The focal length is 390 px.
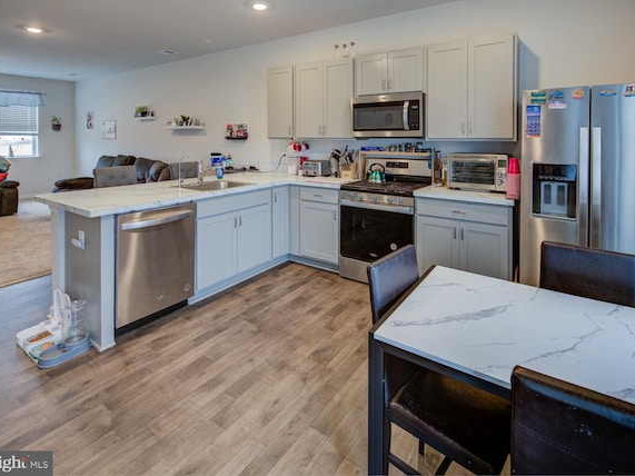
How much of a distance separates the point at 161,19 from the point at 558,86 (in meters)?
3.96

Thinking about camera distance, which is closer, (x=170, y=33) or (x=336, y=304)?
(x=336, y=304)

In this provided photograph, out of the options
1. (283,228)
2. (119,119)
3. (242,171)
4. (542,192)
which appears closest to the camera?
(542,192)

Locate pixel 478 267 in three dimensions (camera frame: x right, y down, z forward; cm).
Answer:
(130, 24, 312)

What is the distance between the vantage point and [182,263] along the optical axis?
10.2 ft

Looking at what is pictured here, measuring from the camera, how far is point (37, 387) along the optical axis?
2.24 m

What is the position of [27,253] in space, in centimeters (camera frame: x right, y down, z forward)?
(-342, 18, 476)

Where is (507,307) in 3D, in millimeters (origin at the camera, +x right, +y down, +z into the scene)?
(681, 249, 1379)

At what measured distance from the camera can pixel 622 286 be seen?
1.47 m

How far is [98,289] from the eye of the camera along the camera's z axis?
2600 millimetres

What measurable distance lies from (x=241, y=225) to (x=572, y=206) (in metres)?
2.65

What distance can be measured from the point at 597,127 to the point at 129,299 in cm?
327

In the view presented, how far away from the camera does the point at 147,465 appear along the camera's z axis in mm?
1691

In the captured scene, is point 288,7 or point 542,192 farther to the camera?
point 288,7

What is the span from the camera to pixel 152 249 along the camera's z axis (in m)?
2.85

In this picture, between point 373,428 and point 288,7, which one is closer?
point 373,428

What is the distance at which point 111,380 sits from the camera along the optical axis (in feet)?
7.57

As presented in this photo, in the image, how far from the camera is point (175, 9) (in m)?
3.94

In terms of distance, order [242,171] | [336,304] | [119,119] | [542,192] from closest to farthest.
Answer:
[542,192] < [336,304] < [242,171] < [119,119]

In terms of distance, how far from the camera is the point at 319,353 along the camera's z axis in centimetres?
258

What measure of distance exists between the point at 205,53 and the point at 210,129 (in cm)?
105

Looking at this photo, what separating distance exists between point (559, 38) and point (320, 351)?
310 cm

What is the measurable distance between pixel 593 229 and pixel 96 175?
4013mm
